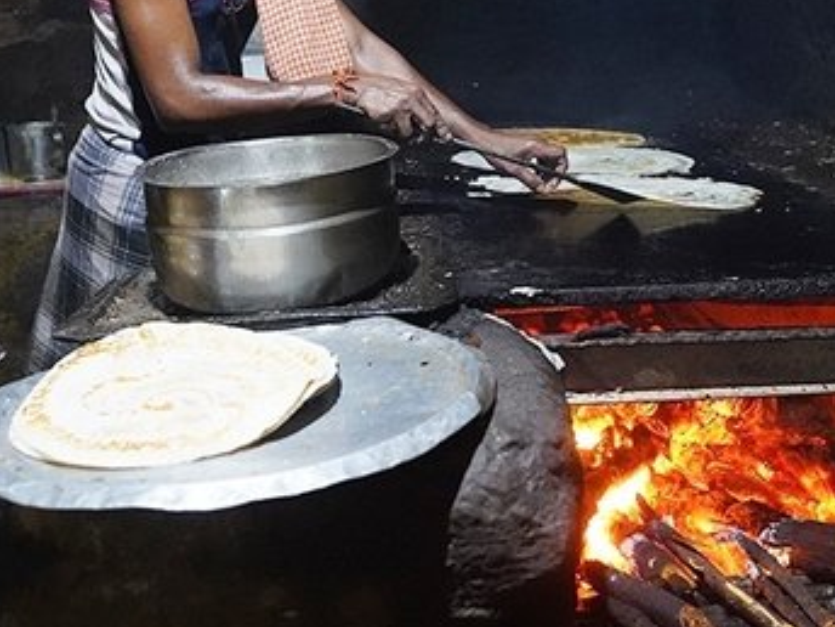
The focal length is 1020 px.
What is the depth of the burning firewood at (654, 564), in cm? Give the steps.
Opposite edges: (620, 546), (696, 586)
Real size ~ 23.5 cm
Size in pixels = sqrt((696 - 620)**2 + (586 - 546)**2) = 86 px
Distance = focal length * real size / size in pixels = 1020 * 23.5 / 86 = 278.7 cm
